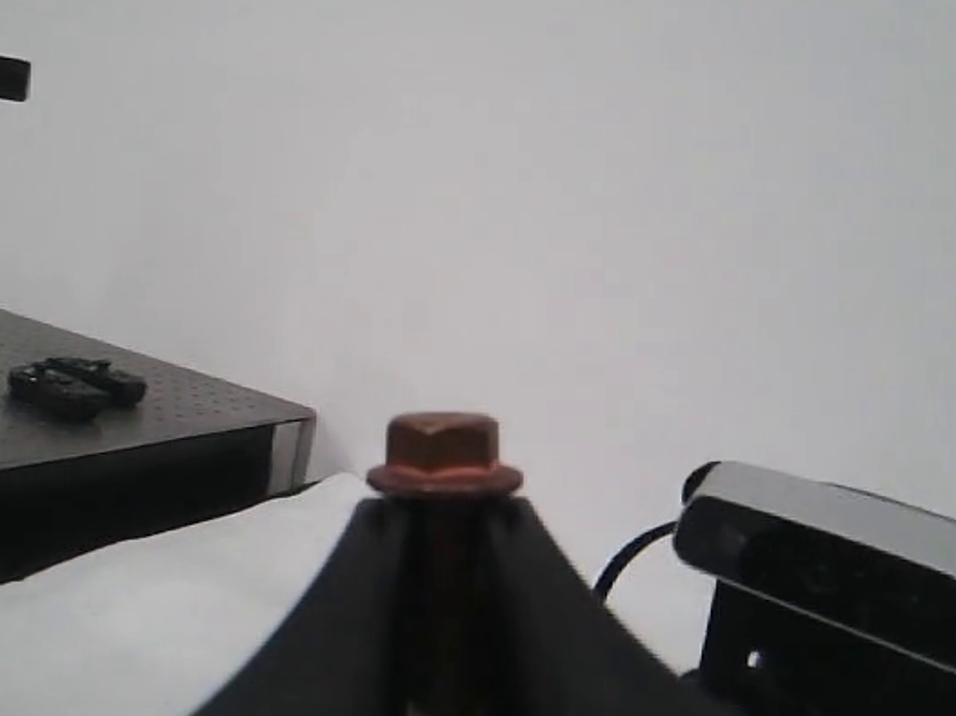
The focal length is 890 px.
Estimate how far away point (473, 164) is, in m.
0.831
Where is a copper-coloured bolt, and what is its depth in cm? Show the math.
Location: (440, 455)
Endpoints: (445, 413), (445, 497)
Apparent size = 497 - 413 = 84 px
Actual size ≈ 1.1 cm
Distance = focal length * actual size / apparent size = 890 * 1.1 / 84 = 11.7 cm
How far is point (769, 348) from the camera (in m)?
0.715
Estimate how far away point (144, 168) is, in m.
1.027
